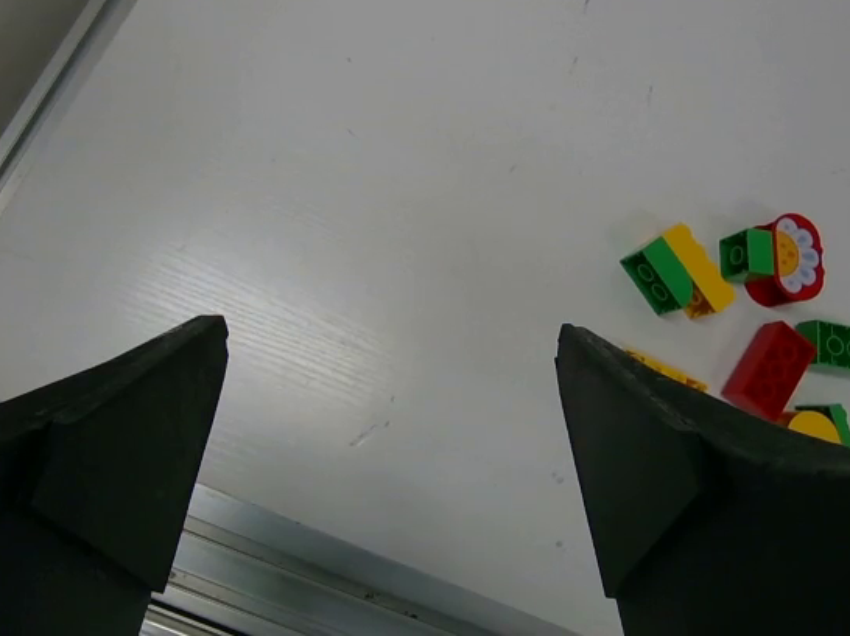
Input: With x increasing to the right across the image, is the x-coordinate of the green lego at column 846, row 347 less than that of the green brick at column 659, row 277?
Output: No
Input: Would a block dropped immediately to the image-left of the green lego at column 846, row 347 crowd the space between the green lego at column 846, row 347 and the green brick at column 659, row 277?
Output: Yes
